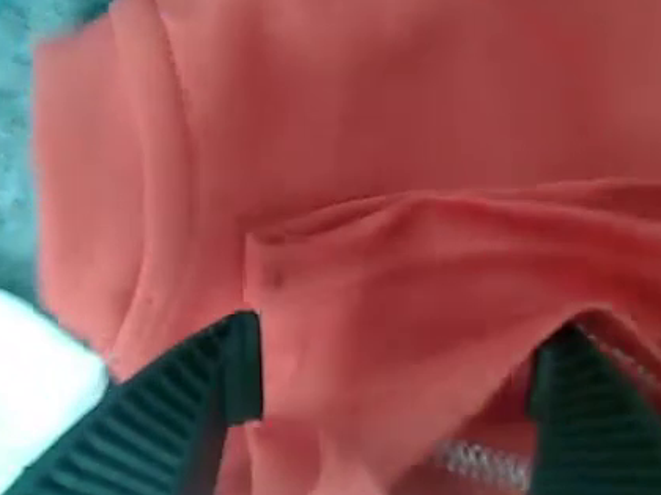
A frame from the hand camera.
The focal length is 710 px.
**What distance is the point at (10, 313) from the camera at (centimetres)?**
15 centimetres

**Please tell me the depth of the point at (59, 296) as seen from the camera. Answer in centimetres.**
12 centimetres

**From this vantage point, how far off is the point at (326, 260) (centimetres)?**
13 centimetres

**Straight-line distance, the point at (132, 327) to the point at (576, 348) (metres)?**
0.08 metres

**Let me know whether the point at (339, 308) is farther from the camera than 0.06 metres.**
Yes

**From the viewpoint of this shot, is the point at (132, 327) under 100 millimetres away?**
No

